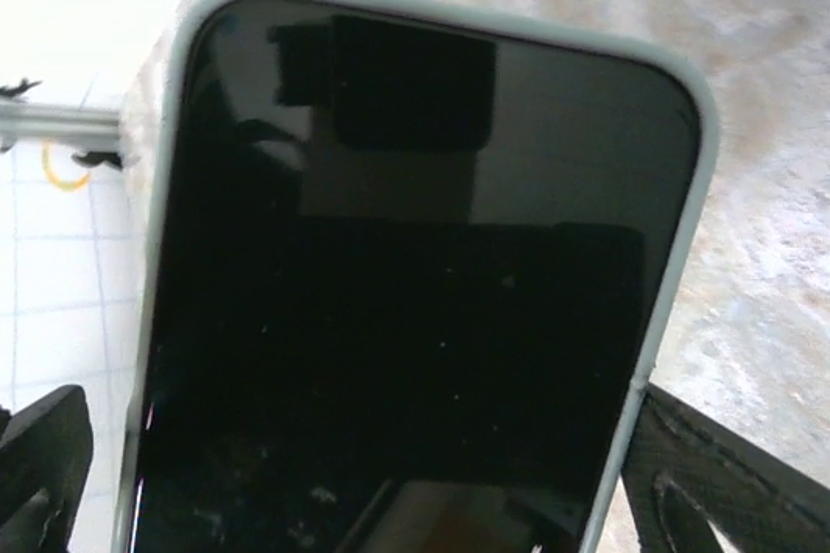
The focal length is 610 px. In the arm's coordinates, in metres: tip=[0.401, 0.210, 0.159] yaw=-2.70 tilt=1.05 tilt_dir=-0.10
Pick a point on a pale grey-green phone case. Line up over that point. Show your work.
Pale grey-green phone case: at (692, 178)
Spot straight below the gripper: (355, 416)
Gap right in the image: about 0.037 m
Gap up in the image: about 0.036 m
Image right, in the arm's axes = (cos(yaw), sin(yaw)) = (cos(-2.70), sin(-2.70)) = (-0.904, -0.427)
Image up, in the arm's axes = (-sin(yaw), cos(yaw)) = (0.427, -0.904)
Move = gap right * image right + gap up * image up = 0.037 * (-0.904, -0.427) + 0.036 * (0.427, -0.904) = (-0.018, -0.048) m
Target = tip + move = (0.401, 0.210) + (-0.018, -0.048) = (0.383, 0.162) m
Length of the move = sqrt((-0.018)^2 + (-0.048)^2) = 0.051 m
Lined up before the move (within 0.02 m)? 0.051 >= 0.02, so no
